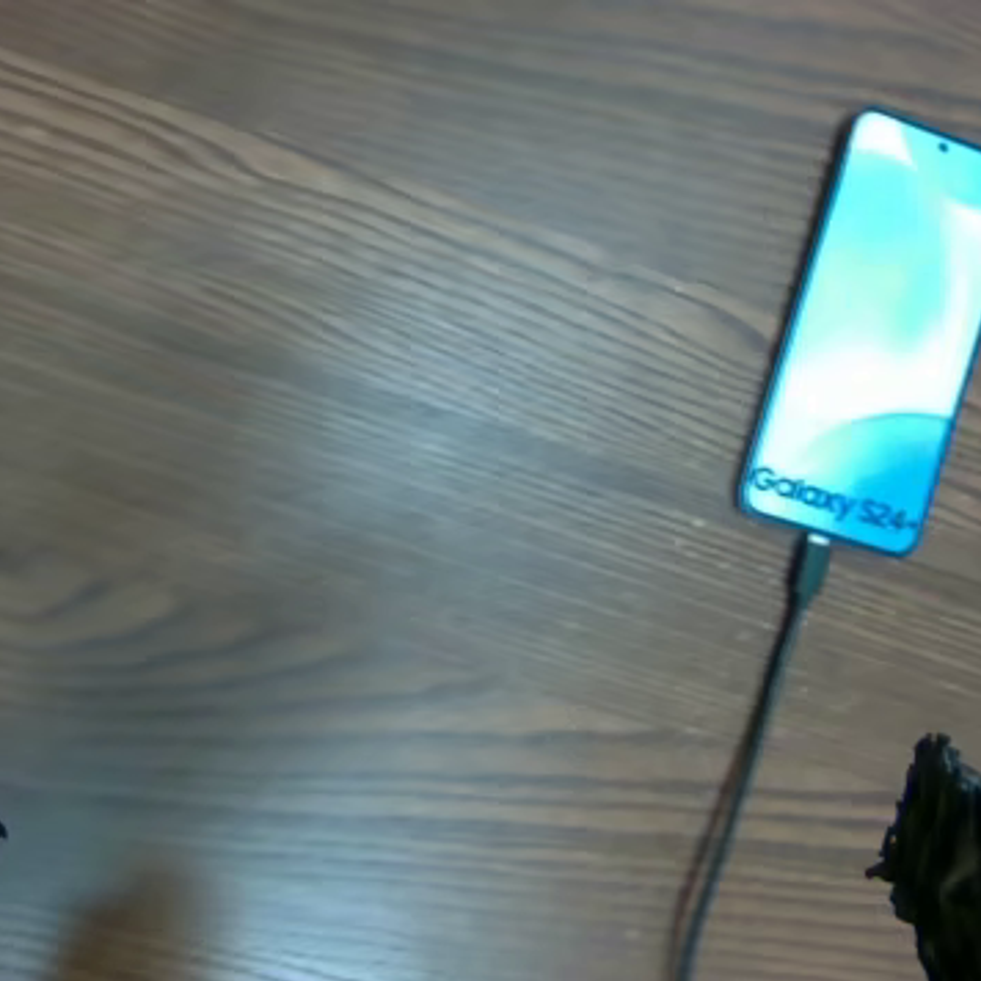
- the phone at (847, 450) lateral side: right
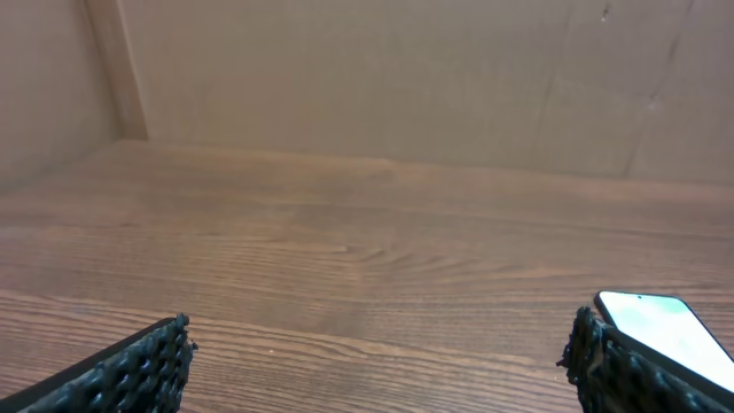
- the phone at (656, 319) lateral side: right
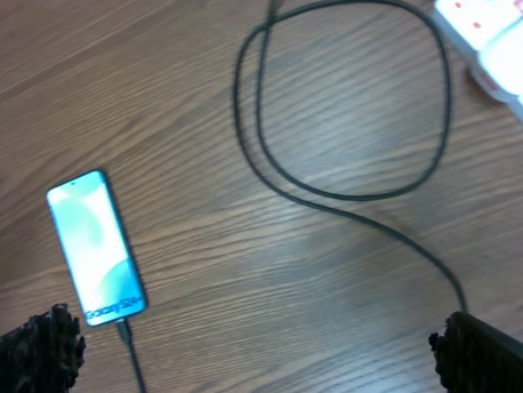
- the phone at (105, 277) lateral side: left
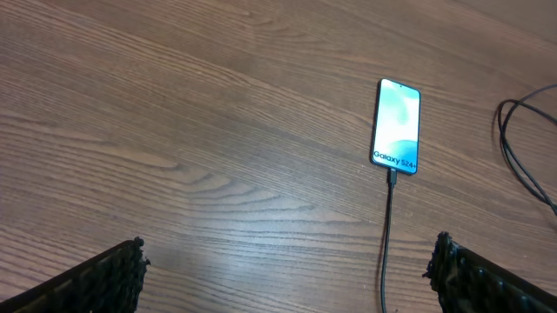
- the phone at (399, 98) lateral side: right
